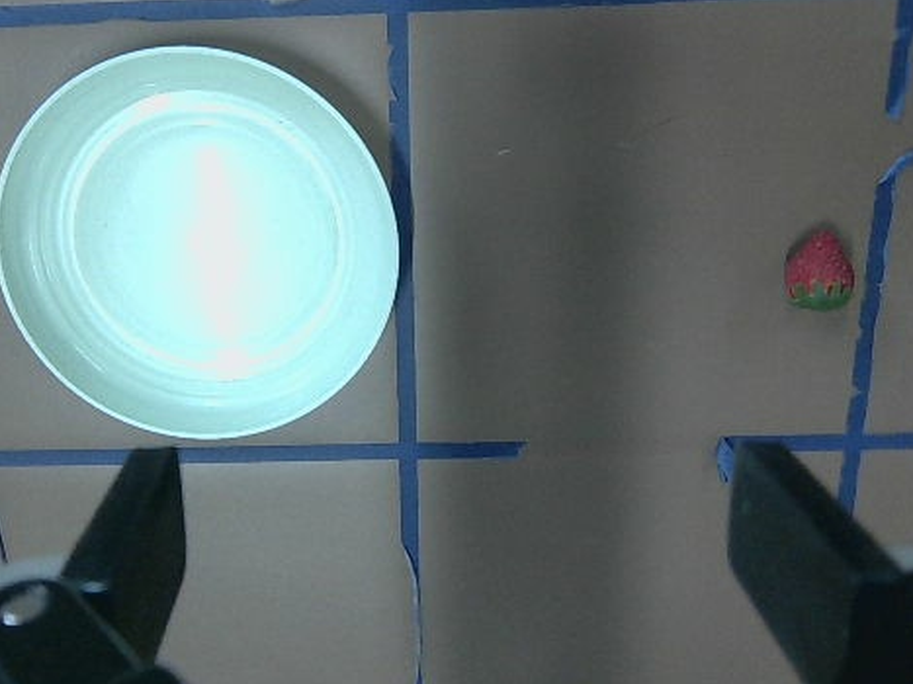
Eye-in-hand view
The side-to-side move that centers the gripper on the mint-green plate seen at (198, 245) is 4.5 inches left.
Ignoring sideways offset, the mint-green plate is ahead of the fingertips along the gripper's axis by 12.0 inches.
